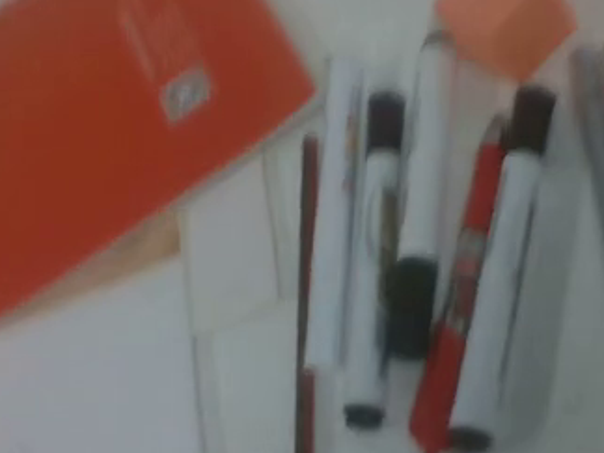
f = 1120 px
Question: How far does pixel (13, 66) lie from the point of view of this shot in centimeters? Leave out the unit.
Answer: 61.3

Question: Pixel (15, 297) is how far from pixel (289, 301) in centimeters? Leave out the unit.
Answer: 14.8

Question: How far away from the viewer does pixel (289, 301) sit in centimeters? Leave out the unit.
Answer: 44.7

Question: Is pixel (586, 228) farther from the camera than pixel (347, 127), or is it the other way around?
Answer: pixel (347, 127)

